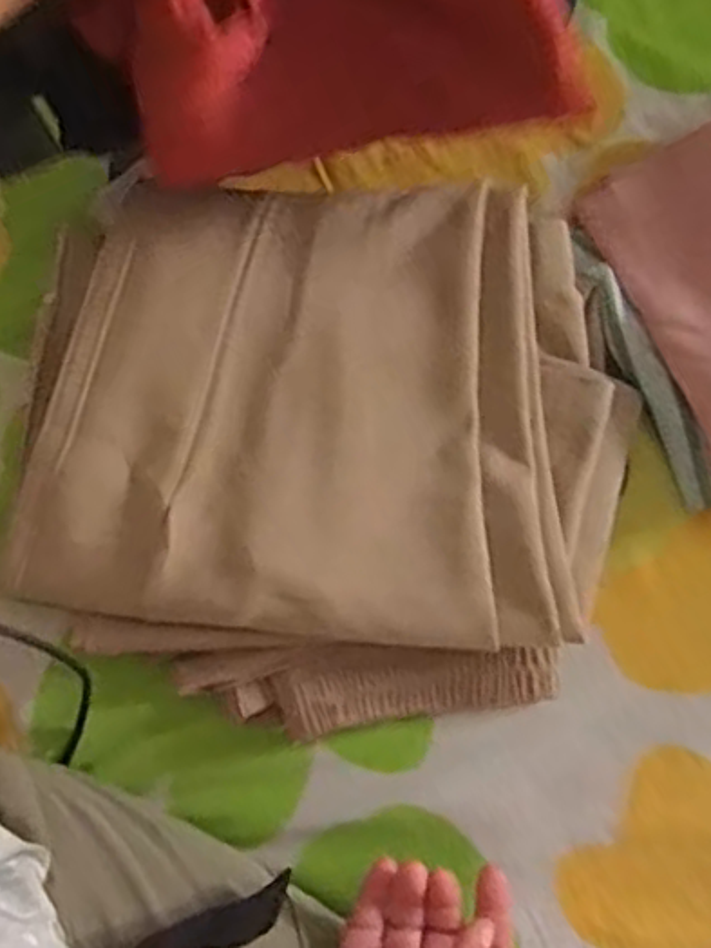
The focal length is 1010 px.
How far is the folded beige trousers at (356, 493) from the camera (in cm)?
57.7
